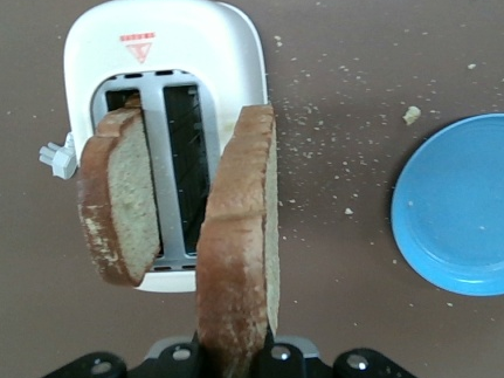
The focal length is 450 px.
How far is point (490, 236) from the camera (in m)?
0.486
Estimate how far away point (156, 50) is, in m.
0.304
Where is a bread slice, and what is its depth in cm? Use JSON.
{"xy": [115, 181], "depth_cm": 26.7}
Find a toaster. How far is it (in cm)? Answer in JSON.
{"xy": [183, 50], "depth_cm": 30.3}
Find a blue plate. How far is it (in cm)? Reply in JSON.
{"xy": [491, 203], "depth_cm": 47.7}
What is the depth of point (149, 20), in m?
0.300
